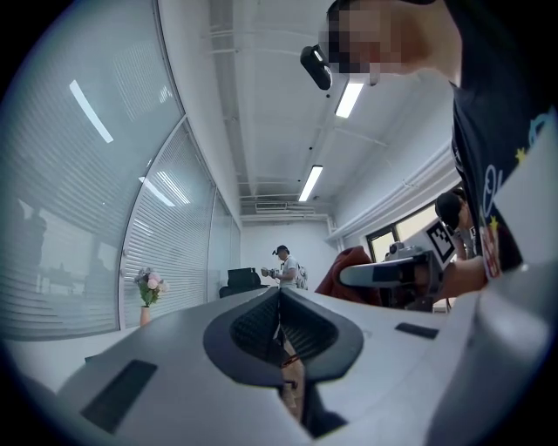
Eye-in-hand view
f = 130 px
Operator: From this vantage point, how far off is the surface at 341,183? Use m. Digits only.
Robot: 3.233
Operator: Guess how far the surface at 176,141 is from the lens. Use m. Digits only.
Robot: 0.783
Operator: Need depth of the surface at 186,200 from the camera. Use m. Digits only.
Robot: 1.018
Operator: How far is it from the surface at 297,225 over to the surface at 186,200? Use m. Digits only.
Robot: 3.408
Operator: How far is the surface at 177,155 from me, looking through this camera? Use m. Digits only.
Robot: 0.829
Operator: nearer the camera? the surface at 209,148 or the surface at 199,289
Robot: surface at 199,289
